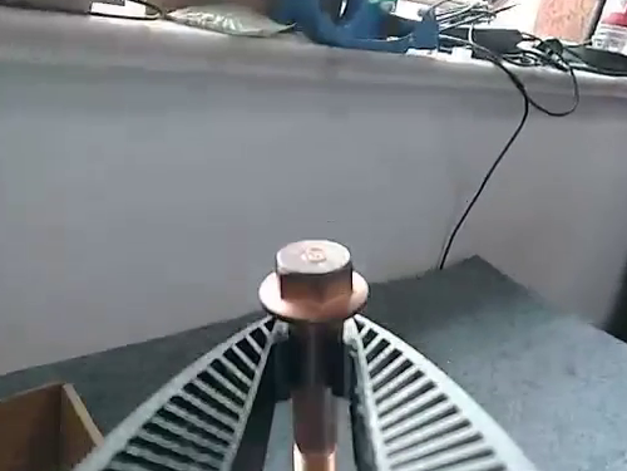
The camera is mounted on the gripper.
Does the camera see the spot at pixel (x=84, y=176) at a greater distance than the spot at pixel (x=571, y=430)?
(1) Yes
(2) No
-> (2)
Estimate the distance between the camera and the spot at pixel (x=232, y=310).
(1) 25.5 centimeters
(2) 55.8 centimeters
-> (2)
The spot at pixel (x=386, y=28) or the spot at pixel (x=167, y=436): which one is farther away from the camera?
(1) the spot at pixel (x=167, y=436)
(2) the spot at pixel (x=386, y=28)
-> (2)
I'd like the distance from the camera to the spot at pixel (x=523, y=400).
(1) 51.1 centimeters
(2) 227.8 centimeters
(3) 107.9 centimeters
-> (1)
what's the real distance the spot at pixel (x=232, y=310) to the spot at pixel (x=167, y=436)
(1) 47.7 centimeters
(2) 167.0 centimeters
(3) 89.3 centimeters
(4) 25.5 centimeters
-> (1)
Find the depth of the spot at pixel (x=452, y=271).
(1) 43.8 centimeters
(2) 75.4 centimeters
(3) 223.3 centimeters
(4) 129.7 centimeters
-> (2)
